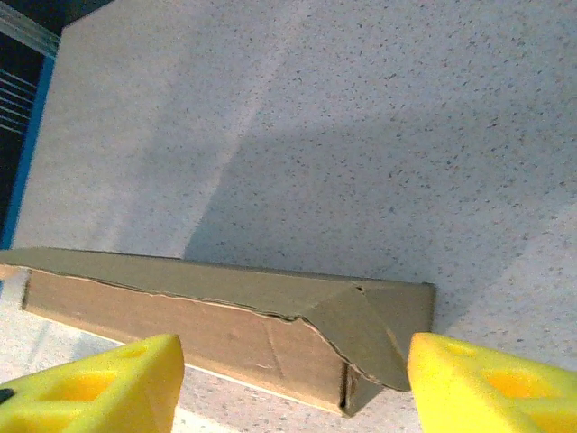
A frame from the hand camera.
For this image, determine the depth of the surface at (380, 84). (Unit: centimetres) 33.4 centimetres from the camera.
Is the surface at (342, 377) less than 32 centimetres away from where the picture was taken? Yep
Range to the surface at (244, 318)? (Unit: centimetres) Around 16.5 centimetres.
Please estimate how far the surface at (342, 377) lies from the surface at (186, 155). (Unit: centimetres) I get 38.2 centimetres.
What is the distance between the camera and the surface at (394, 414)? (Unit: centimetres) About 27.0 centimetres.
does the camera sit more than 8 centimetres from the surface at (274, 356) Yep
